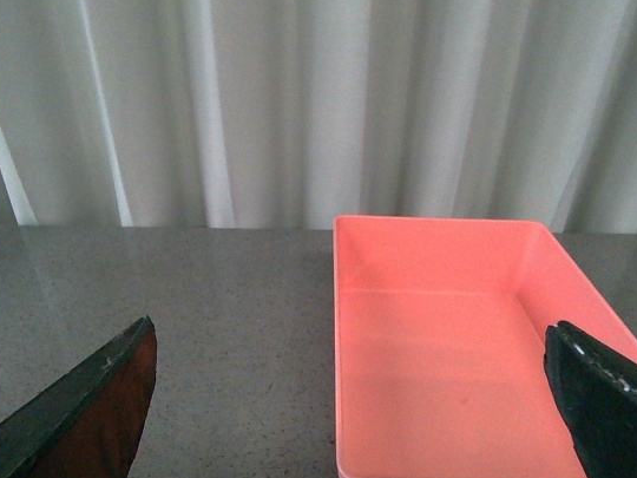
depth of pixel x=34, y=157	0.69 m
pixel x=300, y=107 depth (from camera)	0.67 m
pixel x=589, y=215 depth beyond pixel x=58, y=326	0.23 m
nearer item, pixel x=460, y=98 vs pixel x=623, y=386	pixel x=623, y=386
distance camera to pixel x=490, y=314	0.57 m
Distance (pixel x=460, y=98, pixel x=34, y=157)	0.62 m
